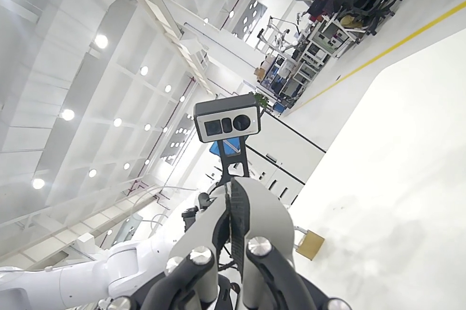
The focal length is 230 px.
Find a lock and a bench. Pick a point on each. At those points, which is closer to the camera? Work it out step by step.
Lock: at (310, 242), depth ≈ 38.5 cm
Bench: at (414, 190), depth ≈ 26.0 cm
Compare the depths: 26.0 < 38.5
Closer: bench
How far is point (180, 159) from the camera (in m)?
6.349
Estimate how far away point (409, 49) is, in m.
2.196
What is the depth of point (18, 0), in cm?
223.3
